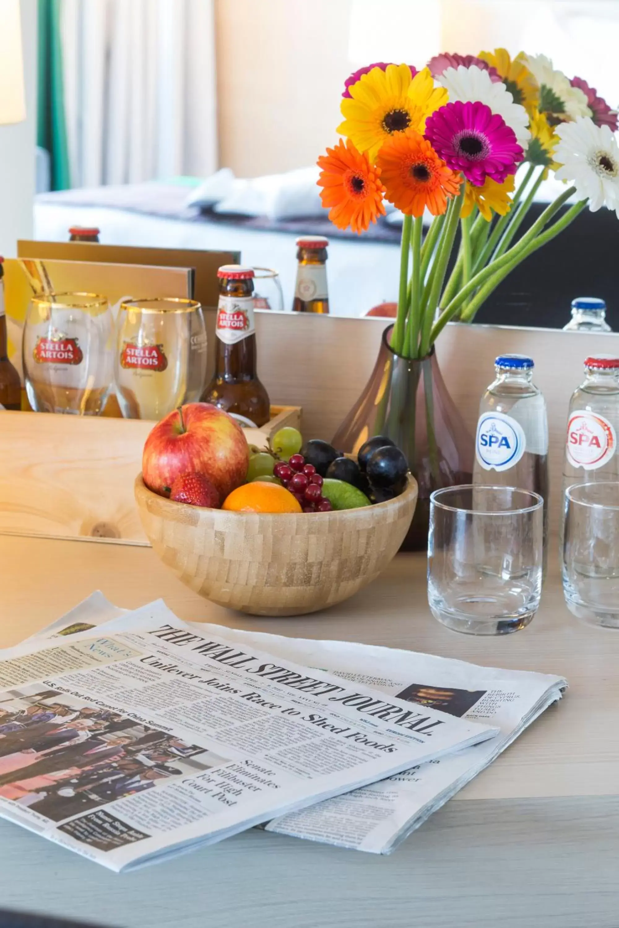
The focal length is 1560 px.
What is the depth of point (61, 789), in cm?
85.8
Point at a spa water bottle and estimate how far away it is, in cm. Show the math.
Location: (514, 432)
Edge pixels: (507, 354), (544, 562)
Size in pixels = sqrt((544 - 507)^2 + (562 - 354)^2) = 211 px
Real size: about 16.3 cm
Depth = focal length * real size / size in pixels = 1560 * 16.3 / 211 = 120.5 cm
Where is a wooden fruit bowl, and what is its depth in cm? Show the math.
Location: (277, 549)
Edge pixels: (151, 544), (396, 549)
Size in pixels = sqrt((396 - 151)^2 + (549 - 544)^2) = 245 px
Real size: about 17.0 cm
Depth = focal length * real size / size in pixels = 1560 * 17.0 / 245 = 108.2 cm
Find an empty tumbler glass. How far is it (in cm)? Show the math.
Location: (485, 558)
Edge pixels: (483, 634), (487, 487)
Size in pixels = sqrt((487 - 483)^2 + (634 - 487)^2) = 147 px
Real size: about 10.4 cm
Depth = focal length * real size / size in pixels = 1560 * 10.4 / 147 = 110.4 cm
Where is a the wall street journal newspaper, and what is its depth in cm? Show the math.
Location: (407, 682)
Edge pixels: (44, 634), (504, 749)
Size in pixels = sqrt((504 - 44)^2 + (749 - 634)^2) = 474 px
Real size: about 29.2 cm
Depth = focal length * real size / size in pixels = 1560 * 29.2 / 474 = 96.1 cm
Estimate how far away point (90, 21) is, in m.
1.456
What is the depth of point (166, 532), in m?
1.086
